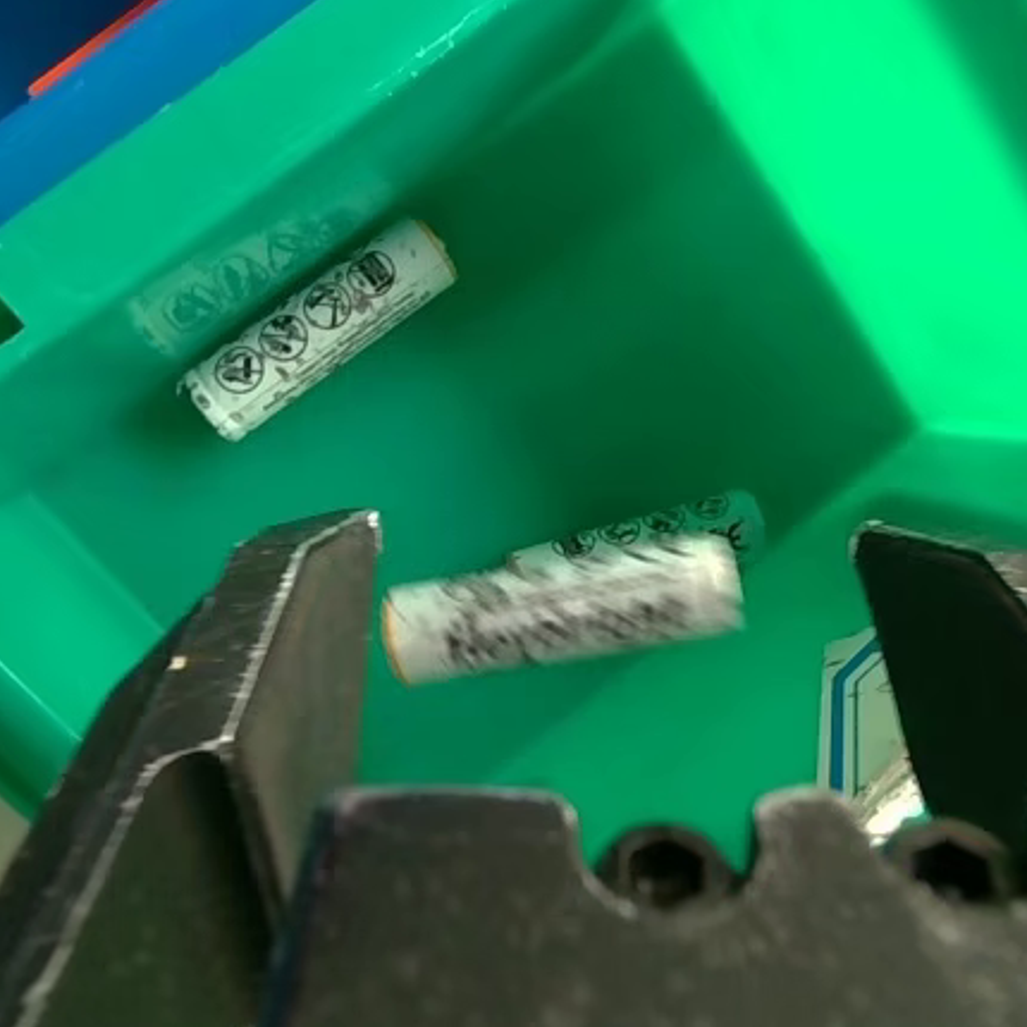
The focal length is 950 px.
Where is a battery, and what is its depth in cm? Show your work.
Pixel: (369, 292)
Edges: (203, 412), (438, 243)
Apparent size = sqrt((438 - 203)**2 + (412 - 243)**2) = 289 px
Actual size ~ 5.5 cm
Depth = focal length * actual size / apparent size = 950 * 5.5 / 289 = 18.1 cm
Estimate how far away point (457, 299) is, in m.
0.20
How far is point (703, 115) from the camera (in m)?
0.20
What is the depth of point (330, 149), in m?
0.11
